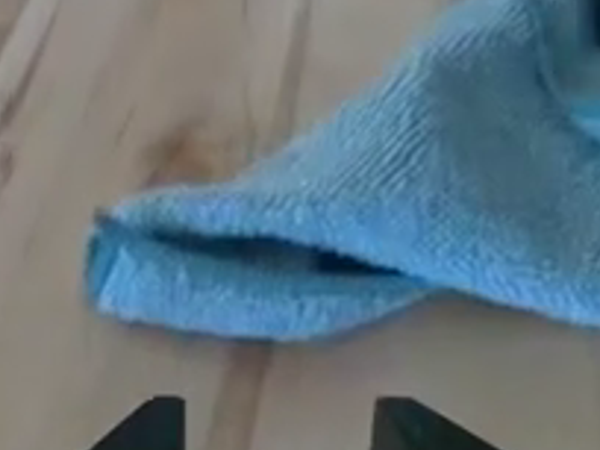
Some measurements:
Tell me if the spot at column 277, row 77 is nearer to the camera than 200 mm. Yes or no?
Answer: No.
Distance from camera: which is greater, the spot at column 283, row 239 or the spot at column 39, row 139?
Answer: The spot at column 39, row 139.
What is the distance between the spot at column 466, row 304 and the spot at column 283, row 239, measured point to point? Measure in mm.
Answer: 50 mm.
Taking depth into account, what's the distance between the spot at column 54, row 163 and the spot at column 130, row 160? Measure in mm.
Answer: 22 mm.
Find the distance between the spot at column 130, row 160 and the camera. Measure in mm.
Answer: 270 mm.
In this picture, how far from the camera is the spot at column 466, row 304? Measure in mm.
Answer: 245 mm.
